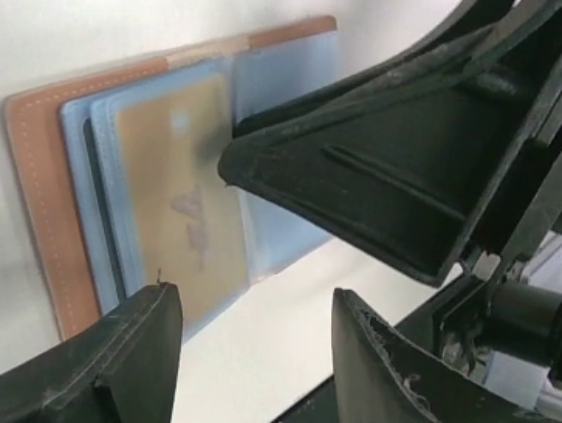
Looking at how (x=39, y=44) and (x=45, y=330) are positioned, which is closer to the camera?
(x=39, y=44)

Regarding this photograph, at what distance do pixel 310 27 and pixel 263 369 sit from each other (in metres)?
0.160

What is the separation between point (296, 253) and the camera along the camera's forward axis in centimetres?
28.5

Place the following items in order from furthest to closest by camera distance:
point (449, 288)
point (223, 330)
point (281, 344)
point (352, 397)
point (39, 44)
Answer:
point (449, 288)
point (281, 344)
point (223, 330)
point (39, 44)
point (352, 397)

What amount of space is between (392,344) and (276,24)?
177 mm

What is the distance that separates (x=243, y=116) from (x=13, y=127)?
91 millimetres

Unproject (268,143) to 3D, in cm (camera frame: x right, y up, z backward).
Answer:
(-0.4, 2.2, -20.0)

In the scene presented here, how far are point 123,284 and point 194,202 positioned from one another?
0.040 m

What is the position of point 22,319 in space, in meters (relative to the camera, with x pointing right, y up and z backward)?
(-0.080, -0.034, -0.185)

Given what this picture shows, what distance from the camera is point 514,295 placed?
0.495 meters

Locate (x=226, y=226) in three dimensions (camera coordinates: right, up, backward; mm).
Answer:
(-21, -6, -239)

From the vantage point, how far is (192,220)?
224 mm

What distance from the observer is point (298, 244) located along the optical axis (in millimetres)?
284

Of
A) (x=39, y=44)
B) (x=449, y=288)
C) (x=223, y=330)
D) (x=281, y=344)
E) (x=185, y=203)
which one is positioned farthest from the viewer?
(x=449, y=288)

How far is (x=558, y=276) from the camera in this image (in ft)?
2.341

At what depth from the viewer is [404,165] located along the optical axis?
0.637 feet

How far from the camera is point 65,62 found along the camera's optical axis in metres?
0.179

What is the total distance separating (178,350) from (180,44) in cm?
11.4

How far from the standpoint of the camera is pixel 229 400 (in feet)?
0.908

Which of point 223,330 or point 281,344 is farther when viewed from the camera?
point 281,344

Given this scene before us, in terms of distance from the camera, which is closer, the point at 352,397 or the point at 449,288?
the point at 352,397

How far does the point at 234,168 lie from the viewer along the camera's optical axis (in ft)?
0.667

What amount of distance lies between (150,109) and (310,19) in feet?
0.322
